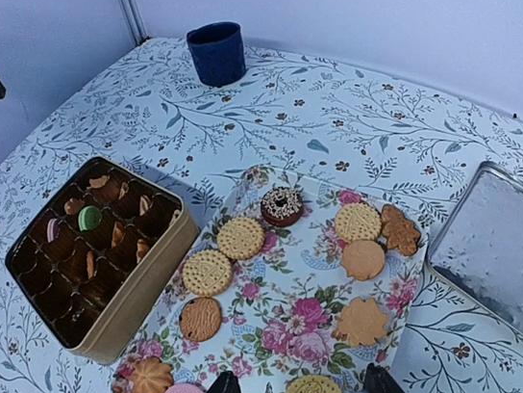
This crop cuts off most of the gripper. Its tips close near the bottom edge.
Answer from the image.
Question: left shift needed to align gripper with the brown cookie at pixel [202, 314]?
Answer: Yes.

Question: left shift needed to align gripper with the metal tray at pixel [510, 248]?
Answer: No.

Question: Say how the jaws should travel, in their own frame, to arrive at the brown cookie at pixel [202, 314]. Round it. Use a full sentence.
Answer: The hand-frame displacement from the fingertips to the brown cookie at pixel [202, 314] is 9 centimetres left, 11 centimetres down and 15 centimetres forward.

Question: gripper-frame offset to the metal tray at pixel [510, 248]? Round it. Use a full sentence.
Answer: The fingertips will meet the metal tray at pixel [510, 248] after a gripper-frame move of 23 centimetres right, 7 centimetres down and 20 centimetres forward.

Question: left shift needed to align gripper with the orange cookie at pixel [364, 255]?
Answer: No.

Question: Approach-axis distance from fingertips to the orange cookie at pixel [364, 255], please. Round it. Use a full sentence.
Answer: Measured along the approach axis, the fingertips are short of the orange cookie at pixel [364, 255] by 19 centimetres.

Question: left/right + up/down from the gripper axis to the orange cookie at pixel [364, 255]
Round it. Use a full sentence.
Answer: In the gripper's own frame, pointing the fingers straight at the orange cookie at pixel [364, 255] calls for a shift of 6 centimetres right and 7 centimetres down.

